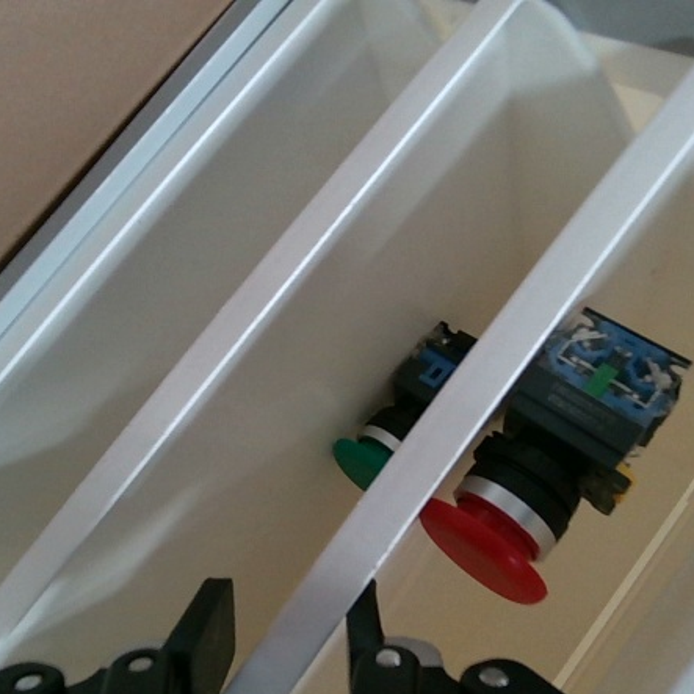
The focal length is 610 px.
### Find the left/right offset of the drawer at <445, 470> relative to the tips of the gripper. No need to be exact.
right: 0.04 meters

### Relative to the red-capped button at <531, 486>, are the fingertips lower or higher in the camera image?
lower

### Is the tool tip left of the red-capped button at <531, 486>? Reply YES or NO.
YES

